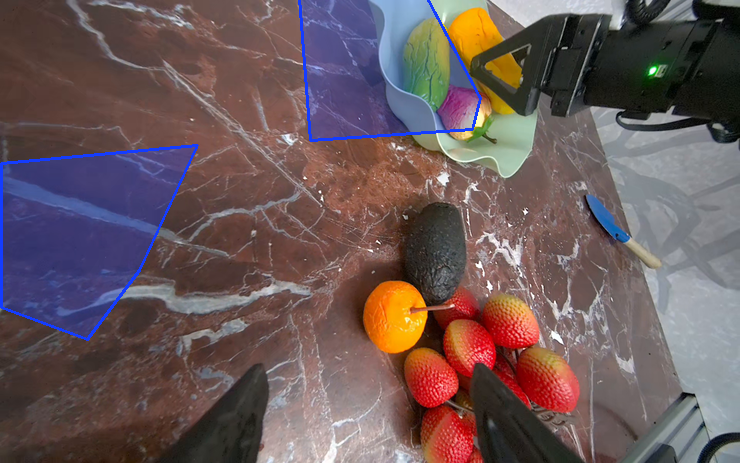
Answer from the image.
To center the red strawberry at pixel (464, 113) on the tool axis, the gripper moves 10.9 centimetres to the right and 6.7 centimetres up.
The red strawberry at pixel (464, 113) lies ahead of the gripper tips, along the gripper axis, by 24.8 centimetres.
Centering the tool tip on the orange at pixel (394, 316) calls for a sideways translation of 1.9 centimetres to the right.
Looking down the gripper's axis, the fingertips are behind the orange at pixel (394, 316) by 7.4 centimetres.
